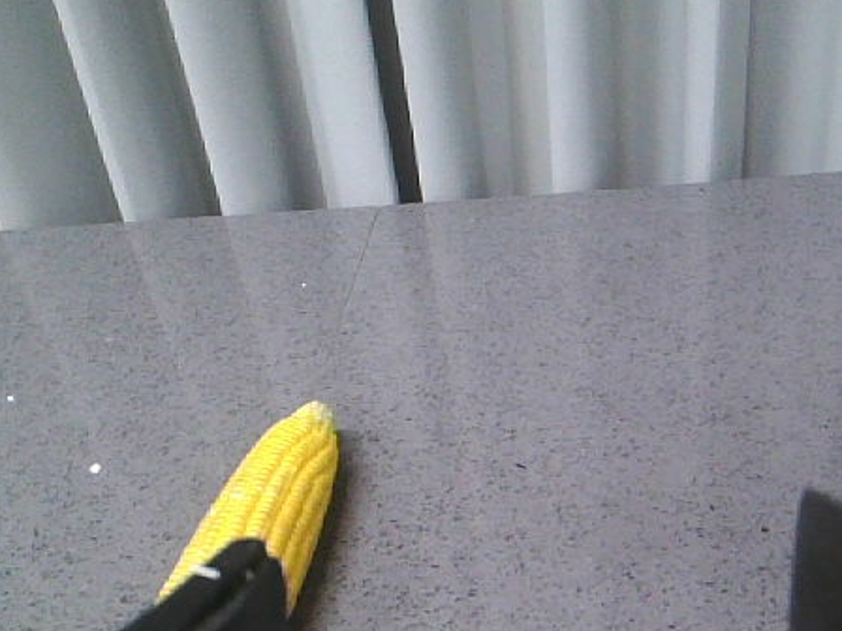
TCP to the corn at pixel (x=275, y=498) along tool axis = 25.7 centimeters
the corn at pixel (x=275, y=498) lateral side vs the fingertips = left
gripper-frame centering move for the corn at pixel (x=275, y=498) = 11.4 centimeters to the left, then 13.4 centimeters down
